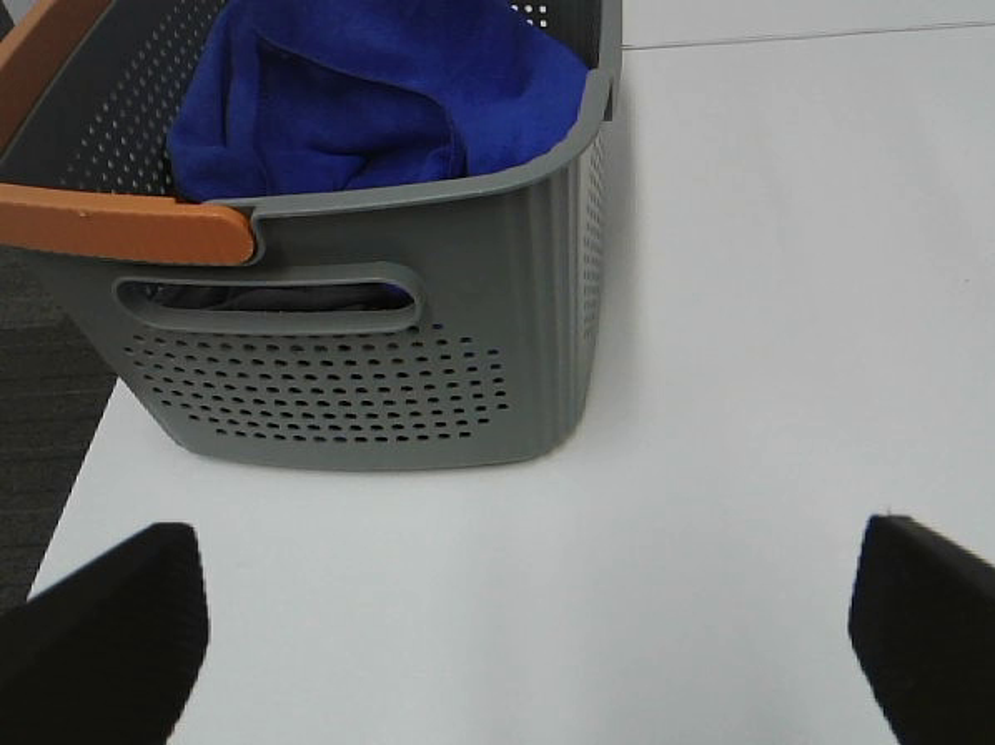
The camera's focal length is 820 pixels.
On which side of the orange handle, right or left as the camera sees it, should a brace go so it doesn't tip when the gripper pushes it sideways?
left

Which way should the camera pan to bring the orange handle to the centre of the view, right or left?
left

